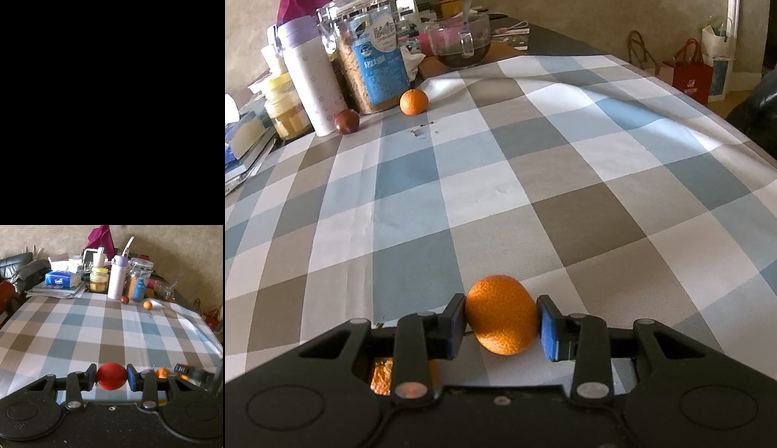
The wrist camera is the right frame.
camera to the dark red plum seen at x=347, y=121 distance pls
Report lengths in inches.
14.2 inches

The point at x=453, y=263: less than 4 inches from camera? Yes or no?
No

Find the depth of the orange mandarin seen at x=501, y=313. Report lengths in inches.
4.7 inches

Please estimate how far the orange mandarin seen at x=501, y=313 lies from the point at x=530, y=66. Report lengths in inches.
16.4 inches

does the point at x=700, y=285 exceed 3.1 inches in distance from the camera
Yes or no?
Yes

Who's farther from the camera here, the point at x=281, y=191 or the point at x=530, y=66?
The point at x=530, y=66

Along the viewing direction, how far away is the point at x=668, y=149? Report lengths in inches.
10.0 inches

